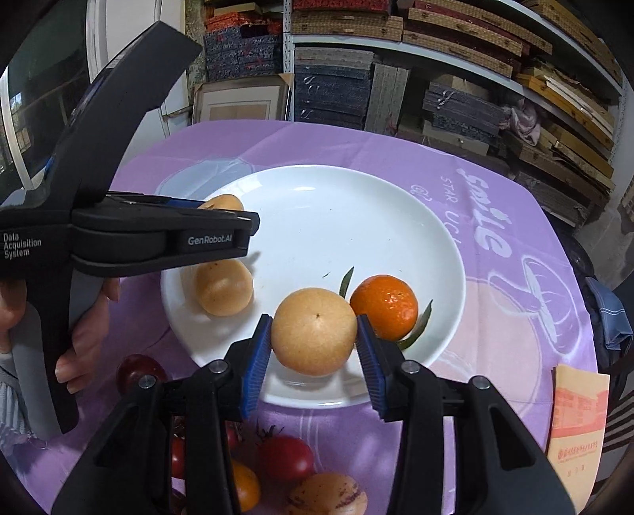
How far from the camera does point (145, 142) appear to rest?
1.038m

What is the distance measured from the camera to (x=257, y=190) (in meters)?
0.266

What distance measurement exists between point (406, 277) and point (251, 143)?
40.0 centimetres

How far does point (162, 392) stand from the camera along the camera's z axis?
0.201 ft

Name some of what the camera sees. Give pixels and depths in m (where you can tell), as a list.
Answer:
- pale fruit [224,287]: 0.159 m
- streaked melon [326,495]
- round tan pear [314,331]: 0.105 m
- plate [356,214]: 0.265 m
- dark plum [141,374]
- tan envelope [578,416]

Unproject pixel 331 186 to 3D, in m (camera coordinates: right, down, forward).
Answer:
(0.023, -0.089, 0.280)

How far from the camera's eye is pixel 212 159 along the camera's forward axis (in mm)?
392

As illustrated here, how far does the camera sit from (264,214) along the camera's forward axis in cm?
26.3

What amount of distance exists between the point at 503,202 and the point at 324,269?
38.5 centimetres

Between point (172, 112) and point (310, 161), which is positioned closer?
point (310, 161)

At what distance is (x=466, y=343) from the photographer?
0.563ft

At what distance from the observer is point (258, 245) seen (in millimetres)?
236

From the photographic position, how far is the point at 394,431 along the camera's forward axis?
129mm

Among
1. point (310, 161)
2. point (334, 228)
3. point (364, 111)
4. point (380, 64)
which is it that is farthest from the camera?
point (364, 111)

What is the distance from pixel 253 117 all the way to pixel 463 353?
135.3 centimetres

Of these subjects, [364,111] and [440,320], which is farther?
[364,111]

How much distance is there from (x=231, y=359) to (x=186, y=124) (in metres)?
1.686

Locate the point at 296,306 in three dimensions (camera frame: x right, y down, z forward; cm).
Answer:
(-0.7, 2.1, 11.2)
